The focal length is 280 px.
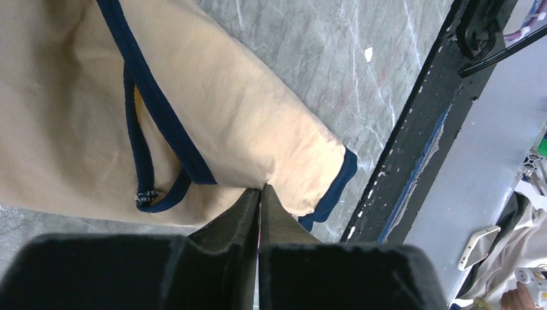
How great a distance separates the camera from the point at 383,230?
0.979 ft

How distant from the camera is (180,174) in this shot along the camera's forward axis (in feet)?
0.428

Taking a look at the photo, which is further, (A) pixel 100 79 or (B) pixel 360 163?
(B) pixel 360 163

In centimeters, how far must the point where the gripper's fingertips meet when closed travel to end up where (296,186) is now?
2.6

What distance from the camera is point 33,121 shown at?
0.302 ft

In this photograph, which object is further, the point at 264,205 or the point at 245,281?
the point at 264,205

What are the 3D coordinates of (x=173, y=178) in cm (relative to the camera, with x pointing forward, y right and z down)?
(13.1, -4.7, 1.0)

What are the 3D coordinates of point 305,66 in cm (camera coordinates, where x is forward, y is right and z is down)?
(16.8, 2.0, -5.4)

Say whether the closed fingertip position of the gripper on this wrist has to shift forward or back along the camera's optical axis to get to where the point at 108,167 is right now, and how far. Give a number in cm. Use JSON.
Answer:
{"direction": "back", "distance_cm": 3.5}

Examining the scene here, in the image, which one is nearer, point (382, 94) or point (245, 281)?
point (245, 281)

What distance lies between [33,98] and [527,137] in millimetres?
709

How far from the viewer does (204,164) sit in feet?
0.431

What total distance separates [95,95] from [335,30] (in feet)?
0.447

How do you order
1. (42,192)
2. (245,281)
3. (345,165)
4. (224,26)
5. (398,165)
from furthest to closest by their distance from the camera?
1. (398,165)
2. (345,165)
3. (224,26)
4. (42,192)
5. (245,281)

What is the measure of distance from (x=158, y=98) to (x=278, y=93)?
5.8 centimetres

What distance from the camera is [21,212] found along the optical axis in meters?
0.111

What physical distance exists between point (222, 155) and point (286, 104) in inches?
1.71

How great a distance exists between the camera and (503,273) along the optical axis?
800 millimetres

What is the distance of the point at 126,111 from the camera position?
115 millimetres

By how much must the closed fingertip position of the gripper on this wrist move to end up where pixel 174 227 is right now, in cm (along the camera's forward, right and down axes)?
(0.4, -4.8, 2.2)

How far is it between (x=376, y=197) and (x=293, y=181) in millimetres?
140

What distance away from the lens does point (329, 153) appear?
169 mm

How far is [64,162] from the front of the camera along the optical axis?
4.00 inches

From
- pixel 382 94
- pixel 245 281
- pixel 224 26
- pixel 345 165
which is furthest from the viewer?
pixel 382 94

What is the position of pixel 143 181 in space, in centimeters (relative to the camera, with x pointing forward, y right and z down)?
(12.0, -5.6, 1.1)

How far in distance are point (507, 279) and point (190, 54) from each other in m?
1.058

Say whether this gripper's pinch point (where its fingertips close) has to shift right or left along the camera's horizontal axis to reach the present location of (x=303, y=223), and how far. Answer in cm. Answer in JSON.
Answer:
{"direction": "right", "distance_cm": 2.7}
